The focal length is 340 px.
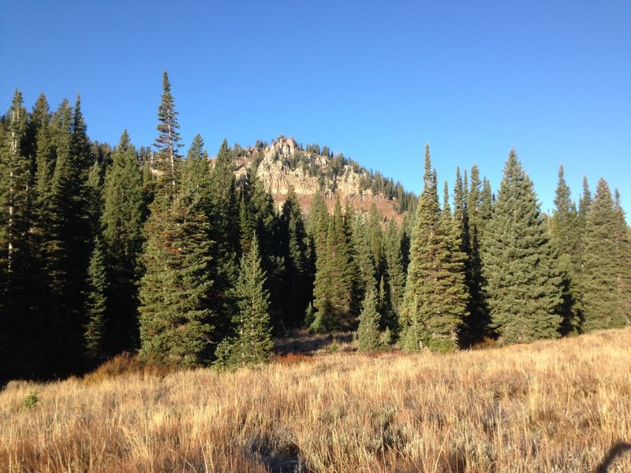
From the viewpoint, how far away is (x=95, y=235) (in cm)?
3200

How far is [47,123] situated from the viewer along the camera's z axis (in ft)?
247

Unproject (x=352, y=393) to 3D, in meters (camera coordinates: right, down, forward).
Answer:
(0.65, 2.78, 6.00)

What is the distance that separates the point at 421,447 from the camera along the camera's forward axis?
10.2ft

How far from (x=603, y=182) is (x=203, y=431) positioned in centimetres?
6132

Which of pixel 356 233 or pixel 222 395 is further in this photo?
pixel 356 233

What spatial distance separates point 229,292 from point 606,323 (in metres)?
44.4

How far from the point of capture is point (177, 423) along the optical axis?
4.21m

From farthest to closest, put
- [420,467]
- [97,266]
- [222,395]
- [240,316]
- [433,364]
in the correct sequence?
[97,266]
[240,316]
[433,364]
[222,395]
[420,467]

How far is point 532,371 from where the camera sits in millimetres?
7316

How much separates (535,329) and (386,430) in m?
31.4

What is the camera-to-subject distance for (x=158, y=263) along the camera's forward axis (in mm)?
20641

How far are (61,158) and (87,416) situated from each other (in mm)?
56790

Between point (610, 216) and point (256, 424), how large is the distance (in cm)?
5593

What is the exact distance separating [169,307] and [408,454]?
1797 cm

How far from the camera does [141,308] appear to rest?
66.4 ft

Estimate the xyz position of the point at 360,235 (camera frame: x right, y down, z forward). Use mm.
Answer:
(9327, -243, 69938)

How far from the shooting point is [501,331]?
31.4 metres

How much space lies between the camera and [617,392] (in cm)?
516

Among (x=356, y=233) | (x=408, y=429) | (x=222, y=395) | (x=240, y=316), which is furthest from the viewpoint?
(x=356, y=233)

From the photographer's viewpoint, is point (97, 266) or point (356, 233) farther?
point (356, 233)

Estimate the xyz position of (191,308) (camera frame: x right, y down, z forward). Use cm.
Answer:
(-694, 403, 1898)

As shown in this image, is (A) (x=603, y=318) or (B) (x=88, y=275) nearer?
(B) (x=88, y=275)
